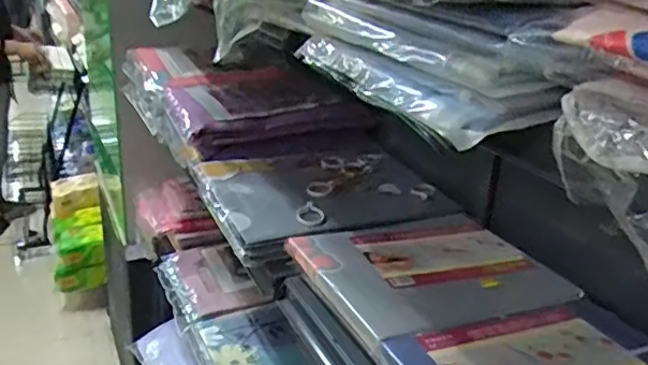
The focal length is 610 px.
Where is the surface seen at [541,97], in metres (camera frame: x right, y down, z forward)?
(0.126, -0.049, 0.355)

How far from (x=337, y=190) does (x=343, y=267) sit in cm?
27.2

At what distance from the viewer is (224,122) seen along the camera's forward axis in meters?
1.081

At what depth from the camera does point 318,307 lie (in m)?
0.751

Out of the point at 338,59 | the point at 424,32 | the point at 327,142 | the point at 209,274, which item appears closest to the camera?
the point at 424,32

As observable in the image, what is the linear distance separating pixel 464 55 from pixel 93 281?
259.3 cm

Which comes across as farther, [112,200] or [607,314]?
[112,200]

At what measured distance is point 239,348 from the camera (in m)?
1.094

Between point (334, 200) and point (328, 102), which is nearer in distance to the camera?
point (334, 200)

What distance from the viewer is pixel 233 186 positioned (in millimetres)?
994

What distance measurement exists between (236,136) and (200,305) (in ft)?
1.286

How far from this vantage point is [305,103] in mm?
1169

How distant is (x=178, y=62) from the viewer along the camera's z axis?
141.2 cm

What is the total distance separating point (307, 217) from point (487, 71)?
0.555 meters

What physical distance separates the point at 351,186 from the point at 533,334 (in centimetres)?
42.9

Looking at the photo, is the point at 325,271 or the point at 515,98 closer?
the point at 515,98

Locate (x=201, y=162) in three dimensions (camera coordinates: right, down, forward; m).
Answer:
(-0.210, -0.034, 1.048)

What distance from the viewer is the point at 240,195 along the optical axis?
97.1cm

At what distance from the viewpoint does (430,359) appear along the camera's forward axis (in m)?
0.590

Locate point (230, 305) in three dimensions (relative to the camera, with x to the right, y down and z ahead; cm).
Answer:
(-19.4, 25.4, 127.3)

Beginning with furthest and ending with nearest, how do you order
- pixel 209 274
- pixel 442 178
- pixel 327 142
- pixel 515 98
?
1. pixel 209 274
2. pixel 327 142
3. pixel 442 178
4. pixel 515 98

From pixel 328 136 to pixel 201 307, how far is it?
1.448ft

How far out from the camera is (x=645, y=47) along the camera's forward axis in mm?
267
